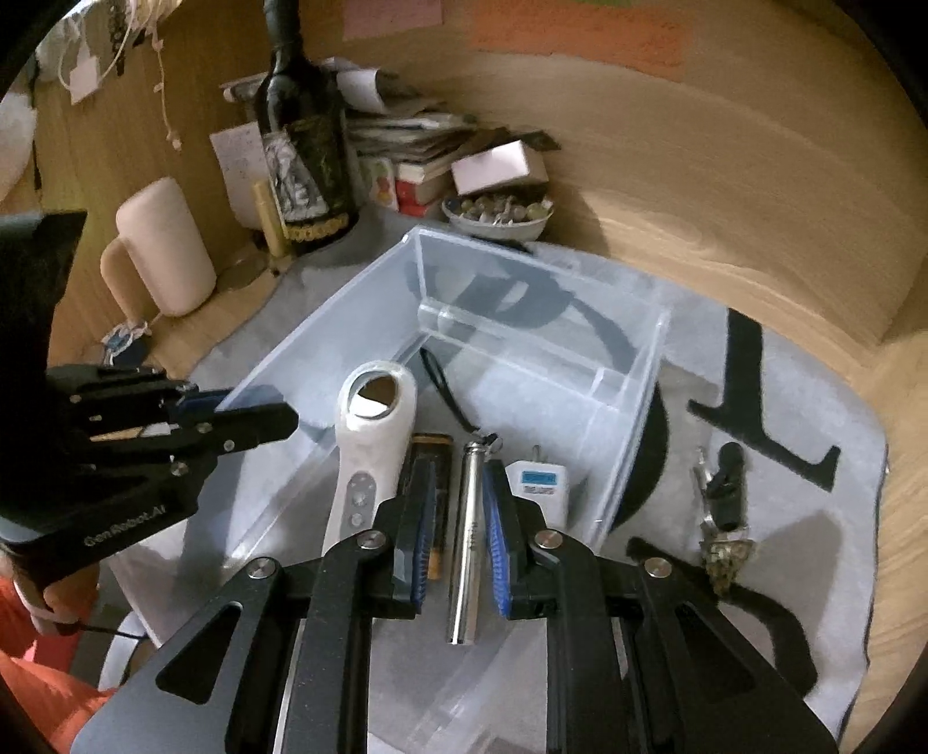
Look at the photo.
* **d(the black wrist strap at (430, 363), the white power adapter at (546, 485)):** 125 mm
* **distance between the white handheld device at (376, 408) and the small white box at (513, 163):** 239 mm
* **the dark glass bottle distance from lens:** 199 mm
